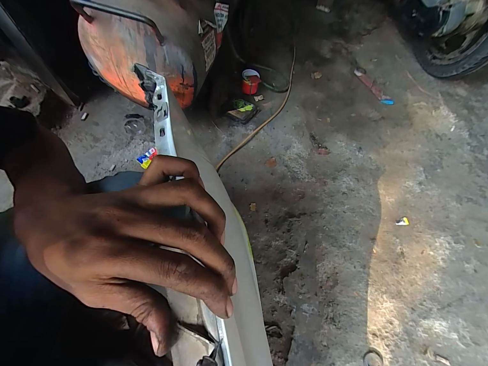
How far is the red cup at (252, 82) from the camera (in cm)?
90.1
